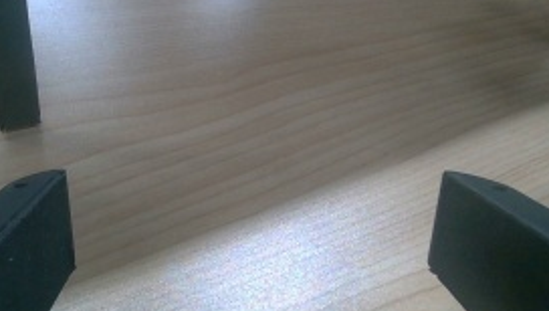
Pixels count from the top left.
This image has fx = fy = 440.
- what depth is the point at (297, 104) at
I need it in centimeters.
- 20.0 centimeters.
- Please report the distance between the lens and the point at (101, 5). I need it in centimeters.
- 21.5 centimeters.
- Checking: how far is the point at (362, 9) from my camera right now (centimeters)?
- 29.1 centimeters.
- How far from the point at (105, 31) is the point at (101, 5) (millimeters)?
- 25 millimeters.
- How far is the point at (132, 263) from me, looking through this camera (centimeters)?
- 12.3 centimeters.
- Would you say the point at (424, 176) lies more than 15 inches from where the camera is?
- No.
